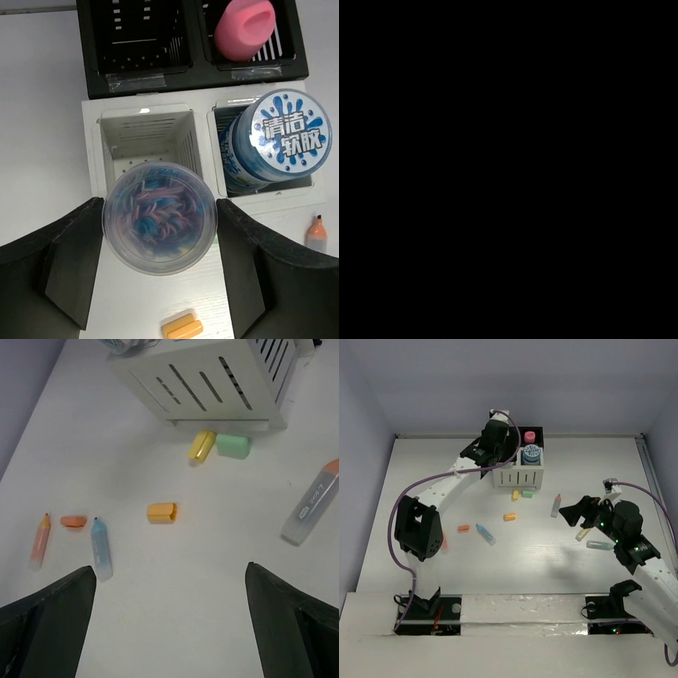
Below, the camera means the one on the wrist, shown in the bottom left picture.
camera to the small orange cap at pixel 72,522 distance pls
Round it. 49 centimeters
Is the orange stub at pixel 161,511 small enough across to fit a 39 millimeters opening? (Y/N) Y
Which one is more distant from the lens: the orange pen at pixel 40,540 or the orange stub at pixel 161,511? the orange pen
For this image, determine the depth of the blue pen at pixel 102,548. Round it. 44 centimeters
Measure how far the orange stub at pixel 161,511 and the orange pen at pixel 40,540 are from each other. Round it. 26 centimeters
